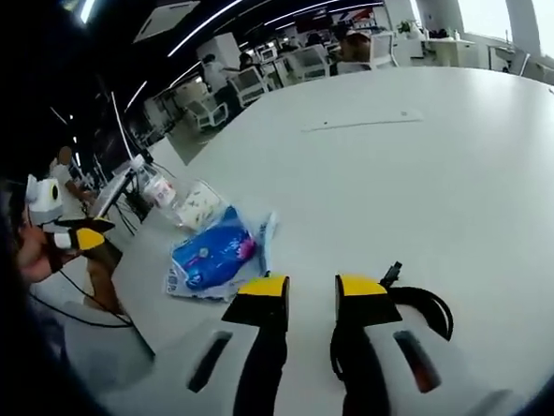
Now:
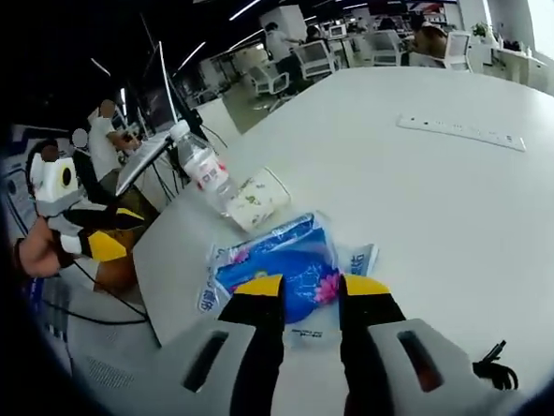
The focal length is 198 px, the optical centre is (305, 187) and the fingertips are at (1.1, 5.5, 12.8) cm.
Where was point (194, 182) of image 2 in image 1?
[151, 207]
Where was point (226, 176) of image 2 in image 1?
[174, 193]
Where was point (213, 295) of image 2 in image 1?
[176, 279]
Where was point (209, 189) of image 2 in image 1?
[163, 204]
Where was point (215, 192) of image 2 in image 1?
[169, 206]
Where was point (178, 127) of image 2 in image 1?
[135, 161]
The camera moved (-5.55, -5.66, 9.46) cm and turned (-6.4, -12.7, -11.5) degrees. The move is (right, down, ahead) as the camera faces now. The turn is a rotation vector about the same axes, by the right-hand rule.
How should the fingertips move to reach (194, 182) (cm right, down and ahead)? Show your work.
In image 1: (151, 207)
Lens distortion: too large to triangulate
Estimated depth ≈ 26.0 cm
Right of the camera ≈ -16.5 cm
Down from the camera ≈ -0.8 cm
Offset = (right, down, depth) − fingertips = (-16.5, -0.8, 26.0) − (1.1, 5.5, 12.8) = (-17.6, -6.3, 13.2) cm
If I closed now, would that point be between the fingertips? no
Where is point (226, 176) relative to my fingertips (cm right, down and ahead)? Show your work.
In image 1: (174, 193)
Lens distortion: too large to triangulate
Estimated depth ≈ 29.1 cm
Right of the camera ≈ -12.3 cm
Down from the camera ≈ -1.7 cm
Offset = (right, down, depth) − fingertips = (-12.3, -1.7, 29.1) − (1.1, 5.5, 12.8) = (-13.4, -7.2, 16.3) cm
If I closed now, would that point be between the fingertips? no
